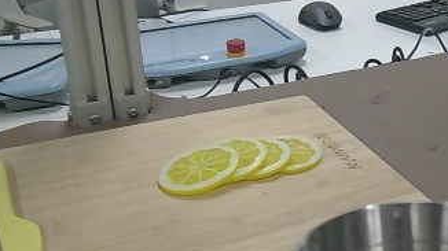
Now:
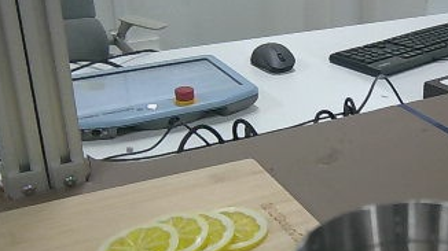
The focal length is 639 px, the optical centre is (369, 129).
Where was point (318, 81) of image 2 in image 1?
[364, 37]
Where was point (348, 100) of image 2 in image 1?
[396, 49]
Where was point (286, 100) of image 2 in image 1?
[333, 55]
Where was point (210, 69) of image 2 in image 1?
[260, 25]
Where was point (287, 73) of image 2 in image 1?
[334, 30]
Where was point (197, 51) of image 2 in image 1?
[245, 9]
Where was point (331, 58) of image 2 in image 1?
[378, 16]
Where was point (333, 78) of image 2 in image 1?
[379, 35]
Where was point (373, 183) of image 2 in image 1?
[422, 120]
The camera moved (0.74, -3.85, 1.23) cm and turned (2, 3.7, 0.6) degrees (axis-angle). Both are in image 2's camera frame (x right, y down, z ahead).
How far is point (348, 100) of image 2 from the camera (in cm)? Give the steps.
In image 1: (396, 49)
Lens distortion: small
Corrected for the turn = (396, 49) rotated by (-2, -3.7, -0.6) degrees = (354, 72)
Shift in y = 72 - 100 = -28 px
Pixels from centre = 72 - 129 = -57 px
Depth = (focal length * move down - pixels from centre * move ahead) / shift = (639 * (-3.85) - (-57) * 1.23) / (-28) = (-2460.15 - (-70.11)) / (-28) = -2390.04 / (-28) = 85.4 cm
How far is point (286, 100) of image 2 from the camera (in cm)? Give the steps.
In image 1: (333, 55)
Lens distortion: small
Corrected for the turn = (333, 55) rotated by (-2, -3.7, -0.6) degrees = (291, 78)
Shift in y = 78 - 100 = -22 px
Pixels from centre = 78 - 129 = -51 px
Depth = (focal length * move down - pixels from centre * move ahead) / shift = (639 * (-3.85) - (-51) * 1.23) / (-22) = (-2460.15 - (-62.73)) / (-22) = -2397.42 / (-22) = 109.0 cm
